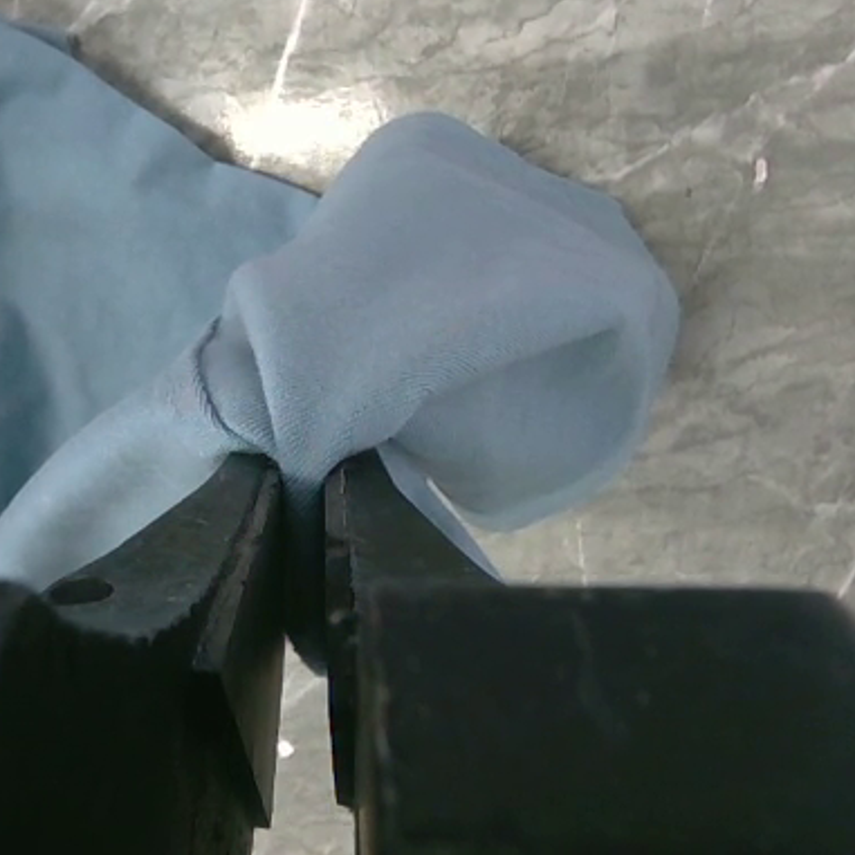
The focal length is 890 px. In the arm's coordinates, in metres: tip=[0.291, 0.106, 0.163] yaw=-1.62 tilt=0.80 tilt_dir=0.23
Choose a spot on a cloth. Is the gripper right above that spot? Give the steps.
Cloth: at (7, 344)
Where the gripper would land: (455, 323)
Gap right in the picture ≈ -0.157 m
Gap up in the picture ≈ -0.011 m
Picture right, in the arm's axes = (cos(yaw), sin(yaw)) = (cos(-1.62), sin(-1.62)) = (-0.049, -0.999)
Picture up, in the arm's axes = (-sin(yaw), cos(yaw)) = (0.999, -0.049)
Move = gap right * picture right + gap up * picture up = -0.157 * (-0.049, -0.999) + (-0.011) * (0.999, -0.049) = (-0.003, 0.157) m
Target = tip + move = (0.291, 0.106) + (-0.003, 0.157) = (0.288, 0.263) m
Distance to move = sqrt((-0.003)^2 + 0.157^2) = 0.157 m
Lined up (within 0.02 m)? 0.157 >= 0.02, so no
